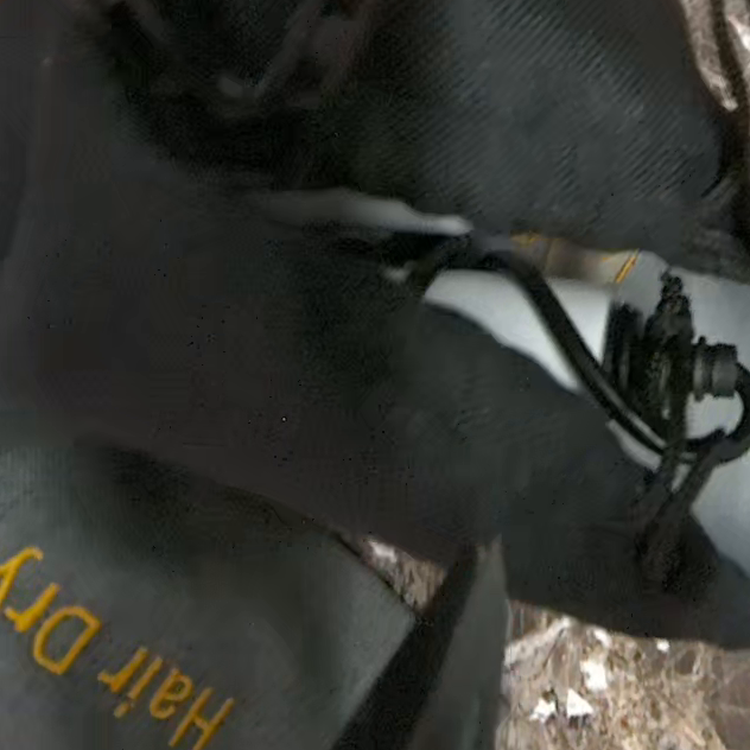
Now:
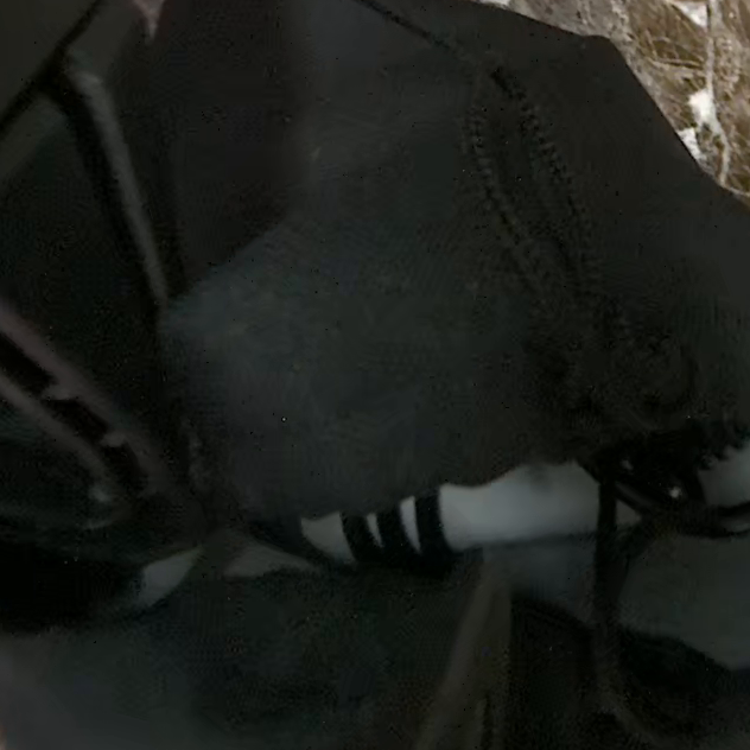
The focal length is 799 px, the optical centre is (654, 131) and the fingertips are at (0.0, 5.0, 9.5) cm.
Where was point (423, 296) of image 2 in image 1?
[612, 71]
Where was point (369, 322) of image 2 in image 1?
[568, 65]
